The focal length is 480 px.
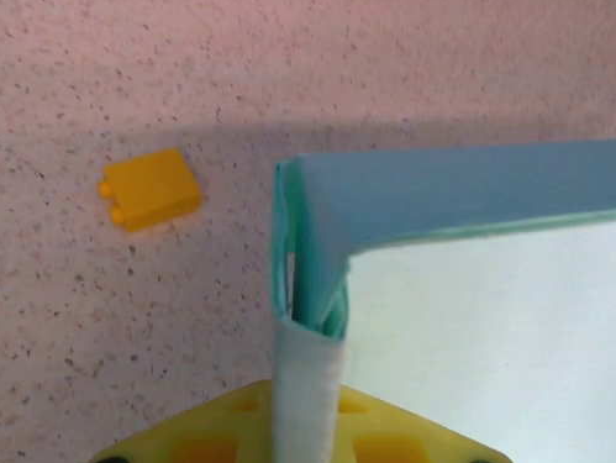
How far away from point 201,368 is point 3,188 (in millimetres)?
130

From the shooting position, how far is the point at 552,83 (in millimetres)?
388

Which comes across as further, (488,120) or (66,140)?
(488,120)

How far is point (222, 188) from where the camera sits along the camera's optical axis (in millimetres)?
258

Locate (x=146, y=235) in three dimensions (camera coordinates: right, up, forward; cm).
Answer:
(-7.9, -0.2, 23.2)

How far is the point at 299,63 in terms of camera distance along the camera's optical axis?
324 millimetres

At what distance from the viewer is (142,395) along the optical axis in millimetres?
195

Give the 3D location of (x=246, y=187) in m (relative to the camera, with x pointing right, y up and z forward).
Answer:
(-0.034, 0.024, 0.262)

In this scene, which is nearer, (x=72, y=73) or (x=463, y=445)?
(x=463, y=445)

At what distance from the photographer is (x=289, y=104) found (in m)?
0.30

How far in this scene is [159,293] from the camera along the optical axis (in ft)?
0.72

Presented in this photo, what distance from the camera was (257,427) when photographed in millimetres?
70

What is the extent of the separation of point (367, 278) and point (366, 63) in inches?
11.18

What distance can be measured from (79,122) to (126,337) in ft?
0.41

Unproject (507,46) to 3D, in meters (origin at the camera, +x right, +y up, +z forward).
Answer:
(0.165, 0.153, 0.400)

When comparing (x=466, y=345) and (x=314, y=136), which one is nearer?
(x=466, y=345)

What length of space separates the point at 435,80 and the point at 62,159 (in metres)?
0.26

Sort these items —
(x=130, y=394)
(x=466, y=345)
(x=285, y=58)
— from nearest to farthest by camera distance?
(x=466, y=345) → (x=130, y=394) → (x=285, y=58)

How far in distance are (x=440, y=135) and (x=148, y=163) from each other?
0.626 ft

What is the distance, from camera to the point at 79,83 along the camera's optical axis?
0.27m

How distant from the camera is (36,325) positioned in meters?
0.20

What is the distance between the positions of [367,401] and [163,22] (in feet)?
1.00

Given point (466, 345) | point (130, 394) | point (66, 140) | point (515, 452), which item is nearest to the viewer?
point (466, 345)
